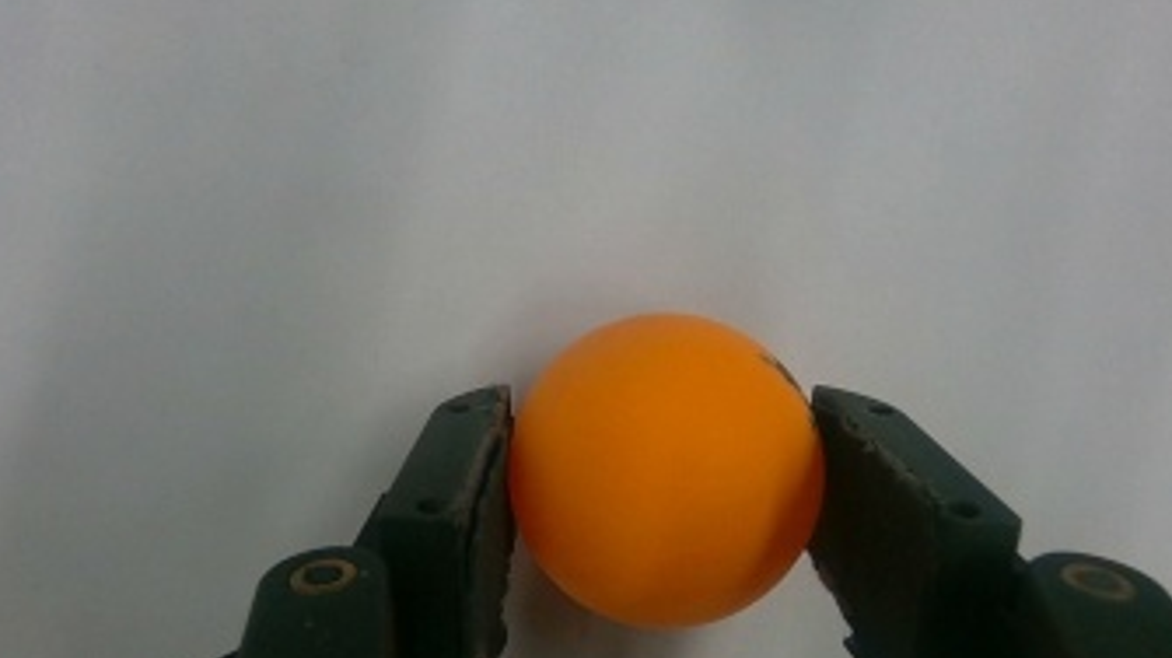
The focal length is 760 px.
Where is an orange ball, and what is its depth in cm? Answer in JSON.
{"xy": [662, 470], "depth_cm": 7.7}
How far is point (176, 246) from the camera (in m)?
0.116
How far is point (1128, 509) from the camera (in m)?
0.132
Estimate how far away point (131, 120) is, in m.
0.115
